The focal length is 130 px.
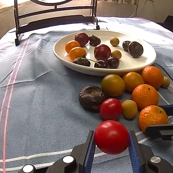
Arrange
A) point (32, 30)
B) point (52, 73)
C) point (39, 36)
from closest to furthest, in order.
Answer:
point (52, 73) < point (39, 36) < point (32, 30)

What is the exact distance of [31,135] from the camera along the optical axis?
0.560 ft

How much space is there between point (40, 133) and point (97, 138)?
0.102 m

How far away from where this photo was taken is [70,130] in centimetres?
17.7

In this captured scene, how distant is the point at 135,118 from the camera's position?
0.608ft

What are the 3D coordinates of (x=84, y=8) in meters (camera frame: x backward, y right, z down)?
(-0.535, -0.026, -0.353)

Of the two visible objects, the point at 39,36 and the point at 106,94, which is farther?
the point at 39,36

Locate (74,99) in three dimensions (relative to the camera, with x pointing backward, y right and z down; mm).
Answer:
(-217, -19, 21)

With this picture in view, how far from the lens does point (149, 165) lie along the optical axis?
6.2 centimetres

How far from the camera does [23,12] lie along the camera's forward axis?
3.289ft

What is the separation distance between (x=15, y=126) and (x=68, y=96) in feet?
0.327

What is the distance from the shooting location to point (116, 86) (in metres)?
0.207

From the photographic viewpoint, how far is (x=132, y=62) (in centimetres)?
31.0

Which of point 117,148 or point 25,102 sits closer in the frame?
point 117,148

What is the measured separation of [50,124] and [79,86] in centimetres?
9.1

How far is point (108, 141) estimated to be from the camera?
0.099 meters

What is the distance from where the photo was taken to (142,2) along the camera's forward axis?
3.805 feet

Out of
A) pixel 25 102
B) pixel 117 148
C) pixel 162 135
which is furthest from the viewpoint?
pixel 25 102

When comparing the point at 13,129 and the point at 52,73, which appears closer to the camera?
the point at 13,129

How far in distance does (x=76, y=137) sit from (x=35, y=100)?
104mm

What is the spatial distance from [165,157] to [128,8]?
1442 mm

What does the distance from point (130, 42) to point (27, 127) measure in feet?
0.994

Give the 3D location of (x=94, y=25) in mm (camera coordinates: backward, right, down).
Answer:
(-643, 31, -317)
